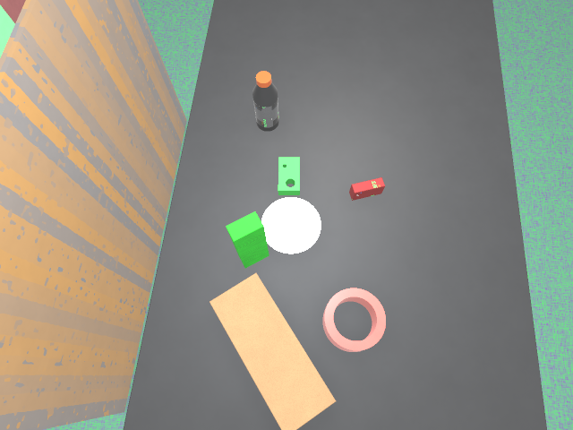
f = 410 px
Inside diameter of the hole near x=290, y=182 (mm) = 20
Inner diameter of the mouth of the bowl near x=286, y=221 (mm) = 110
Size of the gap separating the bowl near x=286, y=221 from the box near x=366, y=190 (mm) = 84
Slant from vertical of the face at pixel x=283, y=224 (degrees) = 88
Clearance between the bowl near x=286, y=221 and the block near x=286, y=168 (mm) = 23
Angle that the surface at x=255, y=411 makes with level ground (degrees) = 0
